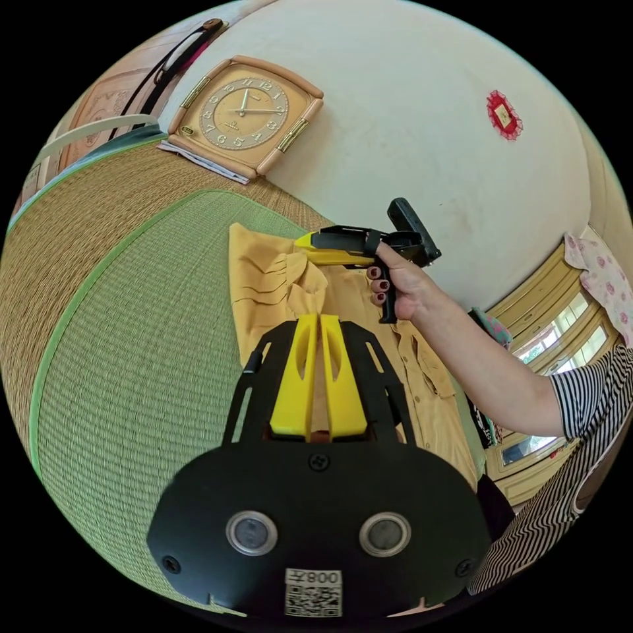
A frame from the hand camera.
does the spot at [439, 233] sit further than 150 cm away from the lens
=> No.
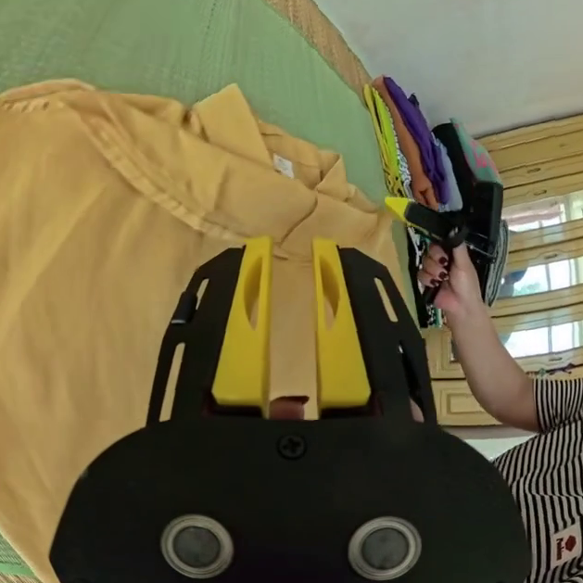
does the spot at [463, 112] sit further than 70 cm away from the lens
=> Yes.
